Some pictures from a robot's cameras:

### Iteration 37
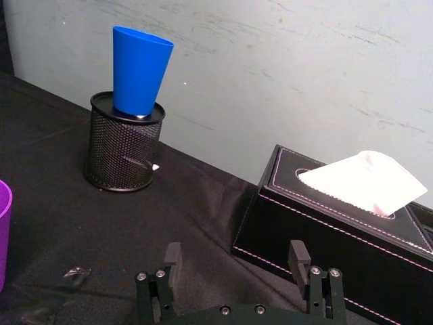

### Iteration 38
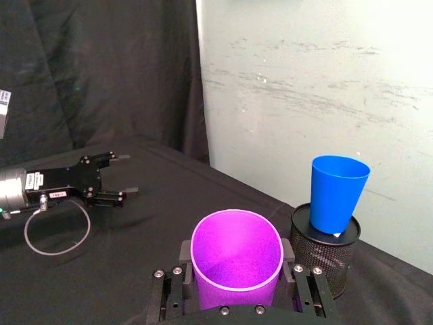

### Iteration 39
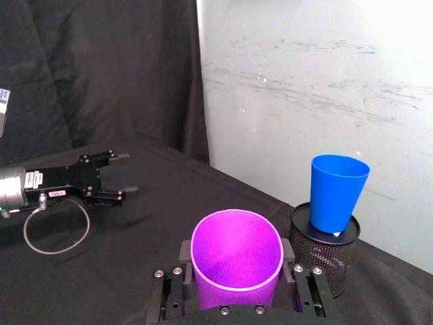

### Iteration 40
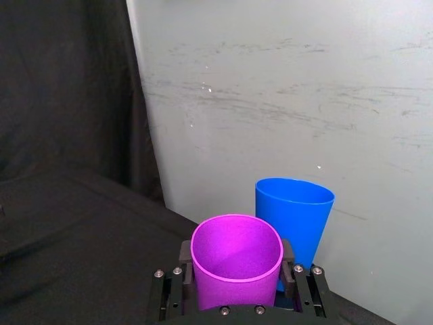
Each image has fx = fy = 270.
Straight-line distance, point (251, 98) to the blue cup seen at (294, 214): 471 millimetres.
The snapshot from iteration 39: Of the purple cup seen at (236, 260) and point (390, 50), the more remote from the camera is point (390, 50).
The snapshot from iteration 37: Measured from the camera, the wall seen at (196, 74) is 677 millimetres away.
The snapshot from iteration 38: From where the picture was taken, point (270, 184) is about 942 millimetres away.
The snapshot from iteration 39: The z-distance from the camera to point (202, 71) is 1041 millimetres.
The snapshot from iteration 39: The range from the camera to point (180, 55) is 933 millimetres.
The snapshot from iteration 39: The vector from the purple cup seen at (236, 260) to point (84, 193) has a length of 290 millimetres.
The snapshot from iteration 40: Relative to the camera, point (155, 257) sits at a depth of 405 millimetres.
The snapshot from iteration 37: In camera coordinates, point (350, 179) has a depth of 277 millimetres.
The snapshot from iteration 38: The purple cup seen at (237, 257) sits 176 millimetres from the camera.
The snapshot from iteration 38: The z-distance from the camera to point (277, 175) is 908 millimetres.
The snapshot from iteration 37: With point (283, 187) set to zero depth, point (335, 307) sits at -138 millimetres.
